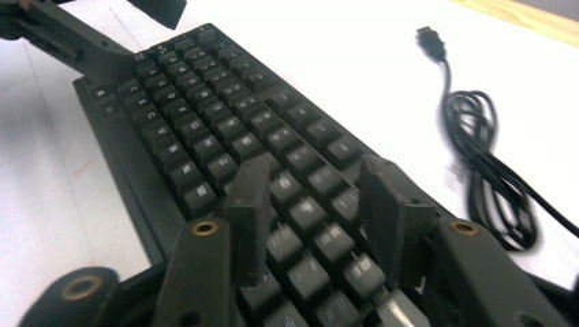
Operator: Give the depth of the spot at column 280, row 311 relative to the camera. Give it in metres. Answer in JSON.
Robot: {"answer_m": 0.119}
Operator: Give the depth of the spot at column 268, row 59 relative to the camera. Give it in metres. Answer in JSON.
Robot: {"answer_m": 0.262}
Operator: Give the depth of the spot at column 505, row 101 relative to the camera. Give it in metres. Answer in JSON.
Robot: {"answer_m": 0.219}
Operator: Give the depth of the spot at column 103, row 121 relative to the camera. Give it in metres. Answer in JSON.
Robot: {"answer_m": 0.198}
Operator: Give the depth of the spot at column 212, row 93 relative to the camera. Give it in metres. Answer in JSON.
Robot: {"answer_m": 0.205}
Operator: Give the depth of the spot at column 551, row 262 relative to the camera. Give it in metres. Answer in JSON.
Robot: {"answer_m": 0.145}
